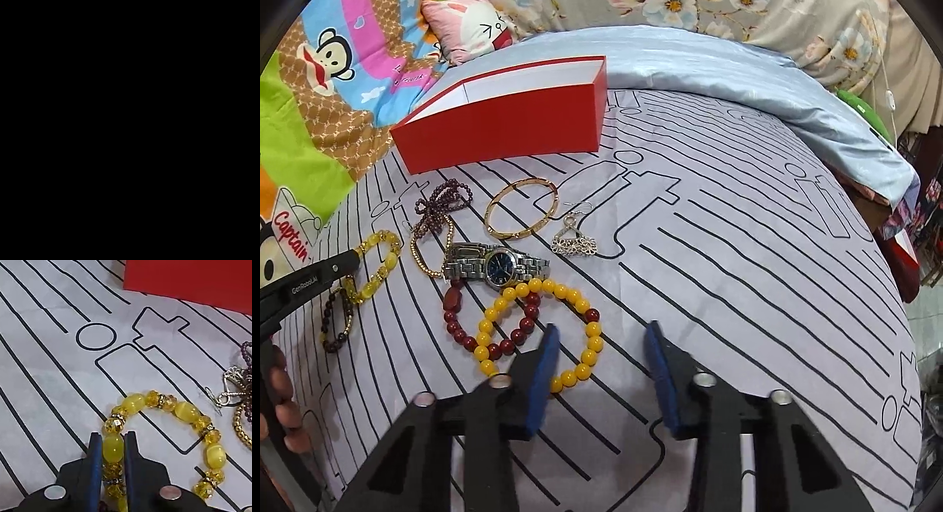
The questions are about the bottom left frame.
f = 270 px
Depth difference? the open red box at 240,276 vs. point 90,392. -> 2.8 centimeters
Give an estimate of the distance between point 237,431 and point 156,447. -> 4.9 centimeters
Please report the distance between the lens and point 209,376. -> 16.8 centimeters
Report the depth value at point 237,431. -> 14.8 centimeters
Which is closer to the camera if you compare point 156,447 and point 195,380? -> point 156,447
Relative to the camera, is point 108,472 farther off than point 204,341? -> no
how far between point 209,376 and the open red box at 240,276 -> 8.3 centimeters
